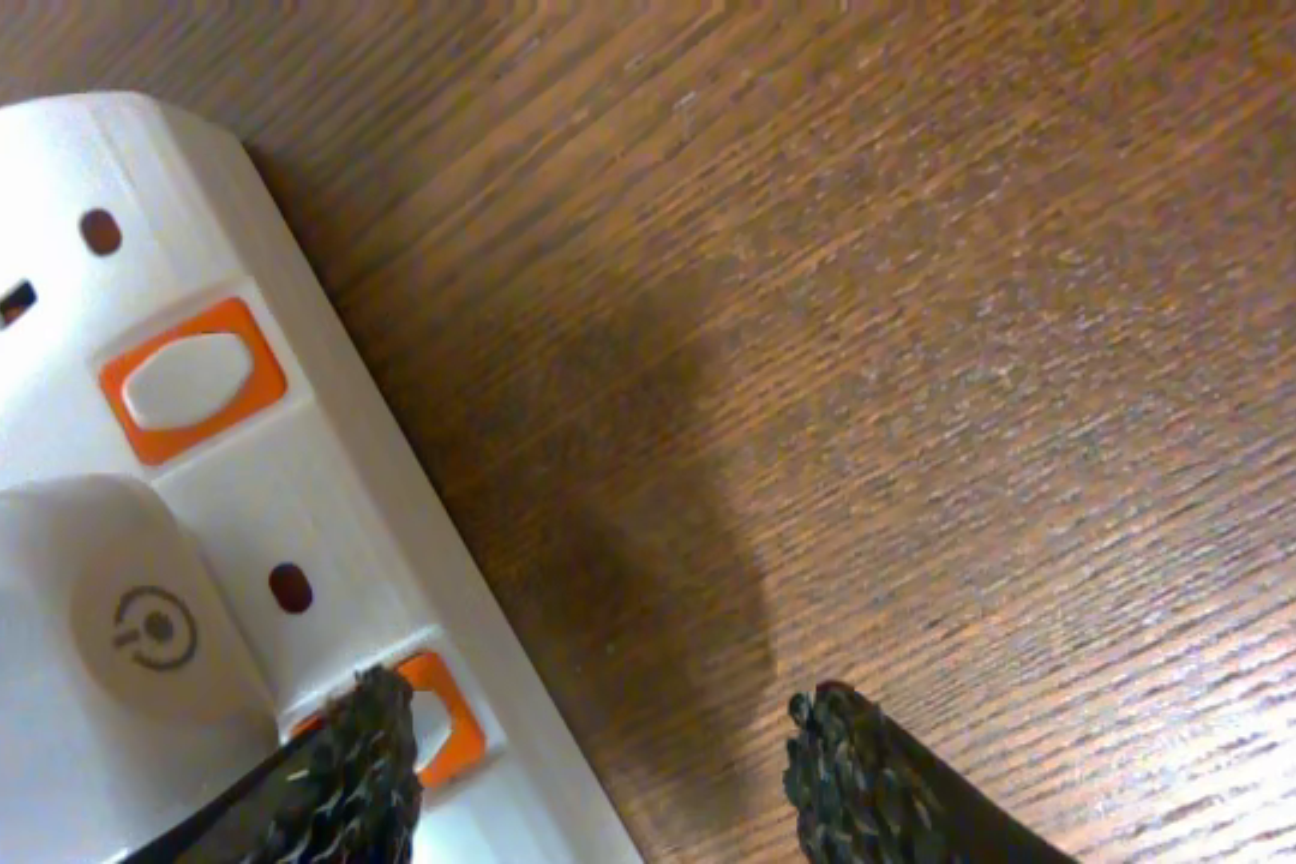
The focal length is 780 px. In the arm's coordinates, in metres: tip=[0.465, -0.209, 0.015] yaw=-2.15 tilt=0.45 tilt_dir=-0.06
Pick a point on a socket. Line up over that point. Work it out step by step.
Socket: at (339, 483)
Where the gripper would land: (649, 658)
Gap right in the picture ≈ -0.038 m
Gap up in the picture ≈ 0.027 m
Picture right, in the arm's axes = (cos(yaw), sin(yaw)) = (cos(-2.15), sin(-2.15)) = (-0.547, -0.837)
Picture up, in the arm's axes = (-sin(yaw), cos(yaw)) = (0.837, -0.547)
Move = gap right × picture right + gap up × picture up = -0.038 × (-0.547, -0.837) + 0.027 × (0.837, -0.547) = (0.043, 0.017) m
Goal = tip + move = (0.465, -0.209) + (0.043, 0.017) = (0.508, -0.192) m
Length of the move = √(0.043² + 0.017²) = 0.046 m
Lined up to begin with (within 0.02 m)? 0.046 ≥ 0.02, so no
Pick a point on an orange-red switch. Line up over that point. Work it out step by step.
Orange-red switch: at (450, 723)
Where the gripper would land: (649, 658)
Gap right in the picture ≈ -0.022 m
Gap up in the picture ≈ -0.003 m
Picture right, in the arm's axes = (cos(yaw), sin(yaw)) = (cos(-2.15), sin(-2.15)) = (-0.547, -0.837)
Picture up, in the arm's axes = (-sin(yaw), cos(yaw)) = (0.837, -0.547)
Move = gap right × picture right + gap up × picture up = -0.022 × (-0.547, -0.837) + (-0.003) × (0.837, -0.547) = (0.010, 0.020) m
Goal = tip + move = (0.465, -0.209) + (0.010, 0.020) = (0.475, -0.189) m
Length of the move = √(0.010² + 0.020²) = 0.022 m
Lined up to begin with (within 0.02 m)? 0.022 ≥ 0.02, so no
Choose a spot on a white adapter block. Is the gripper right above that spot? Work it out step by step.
White adapter block: at (61, 634)
Where the gripper would land: (649, 658)
Gap right in the picture ≈ -0.046 m
Gap up in the picture ≈ 0.015 m
Picture right, in the arm's axes = (cos(yaw), sin(yaw)) = (cos(-2.15), sin(-2.15)) = (-0.547, -0.837)
Picture up, in the arm's axes = (-sin(yaw), cos(yaw)) = (0.837, -0.547)
Move = gap right × picture right + gap up × picture up = -0.046 × (-0.547, -0.837) + 0.015 × (0.837, -0.547) = (0.038, 0.030) m
Goal = tip + move = (0.465, -0.209) + (0.038, 0.030) = (0.503, -0.179) m
Length of the move = √(0.038² + 0.030²) = 0.048 m
Lined up (within 0.02 m)? 0.048 ≥ 0.02, so no
